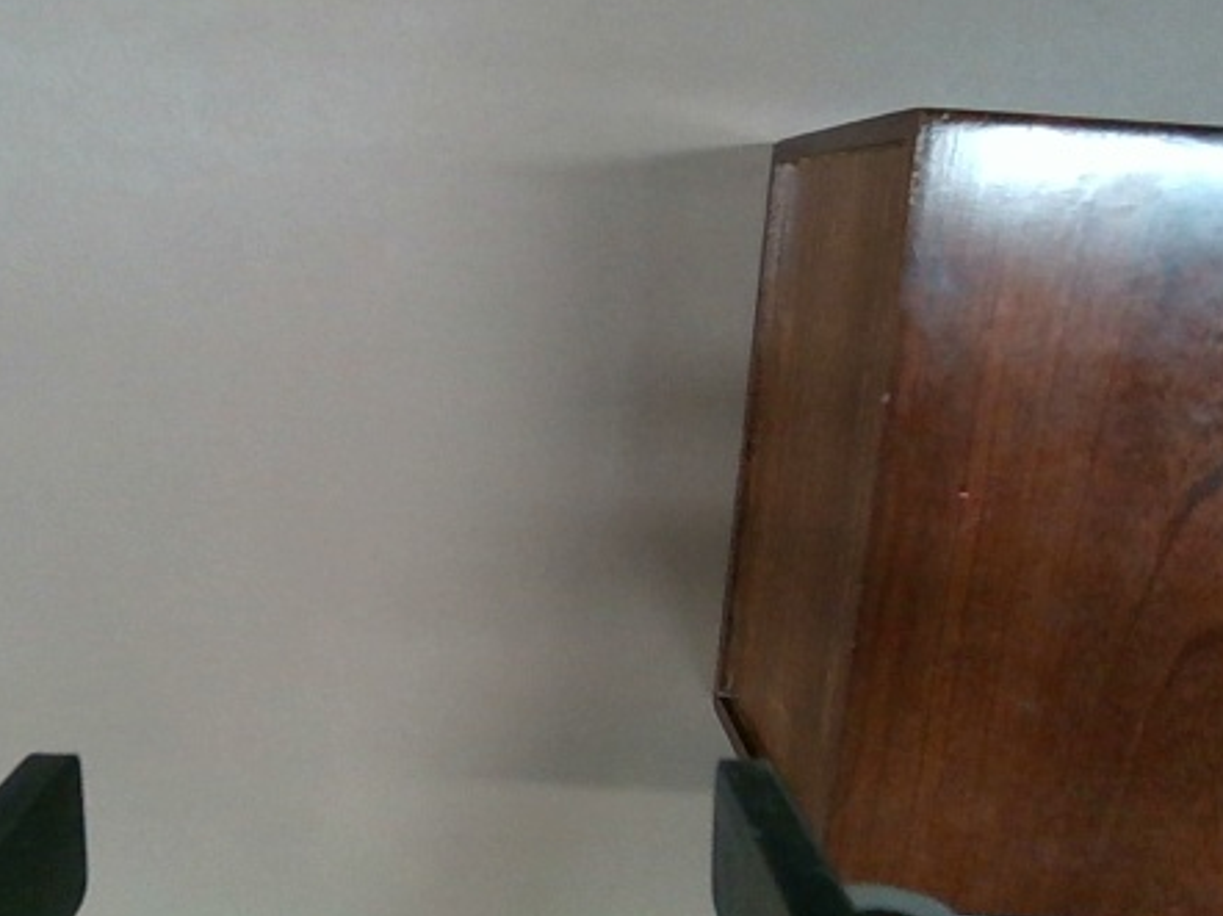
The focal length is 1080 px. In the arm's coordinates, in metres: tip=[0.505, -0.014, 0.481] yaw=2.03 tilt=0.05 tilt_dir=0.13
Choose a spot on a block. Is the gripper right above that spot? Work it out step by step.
Block: at (1030, 635)
Where the gripper would land: (462, 402)
Error right in the picture ≈ 0.240 m
Error up in the picture ≈ -0.074 m
Picture right, in the arm's axes = (cos(yaw), sin(yaw)) = (cos(2.03), sin(2.03)) = (-0.443, 0.896)
Picture up, in the arm's axes = (-sin(yaw), cos(yaw)) = (-0.896, -0.443)
Move = error right × picture right + error up × picture up = 0.240 × (-0.443, 0.896) + (-0.074) × (-0.896, -0.443) = (-0.040, 0.248) m
Goal = tip + move = (0.505, -0.014) + (-0.040, 0.248) = (0.465, 0.234) m
Length of the move = √((-0.040)² + 0.248²) = 0.251 m
Lined up (within 0.02 m)? 0.251 ≥ 0.02, so no
